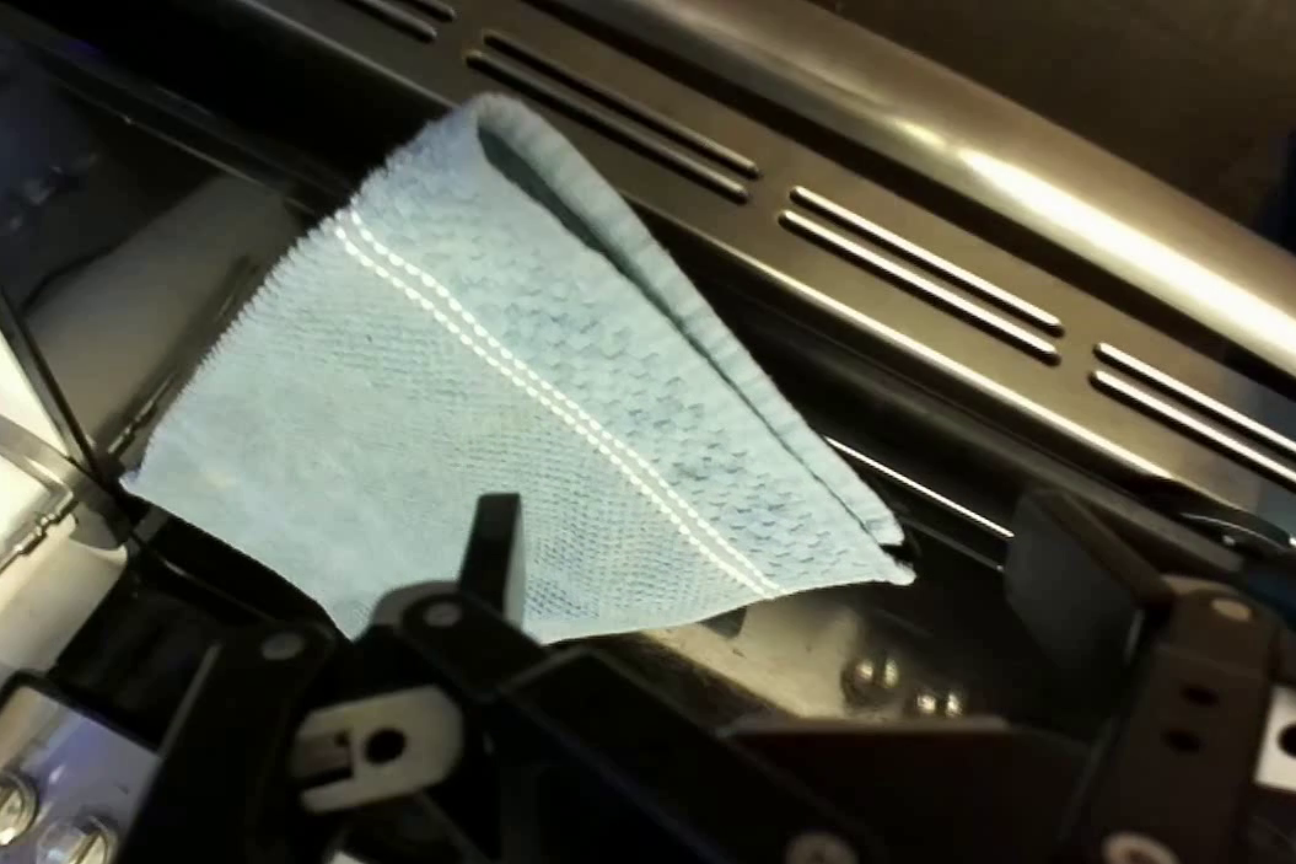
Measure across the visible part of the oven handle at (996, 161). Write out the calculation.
Actual size ≈ 2.8 cm
Edge pixels: (977, 201), (1024, 108)
Size in pixels = sqrt((1024 - 977)^2 + (201 - 108)^2) = 104 px
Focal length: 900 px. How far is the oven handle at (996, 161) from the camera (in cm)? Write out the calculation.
Distance = focal length * actual size / size in pixels = 900 * 2.8 / 104 = 24.2 cm
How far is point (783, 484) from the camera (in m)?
0.283
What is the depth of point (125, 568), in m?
0.767
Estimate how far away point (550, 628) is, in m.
0.418
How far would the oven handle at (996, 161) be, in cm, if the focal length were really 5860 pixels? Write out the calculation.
Distance = focal length * actual size / size in pixels = 5860 * 2.8 / 104 = 157.8 cm
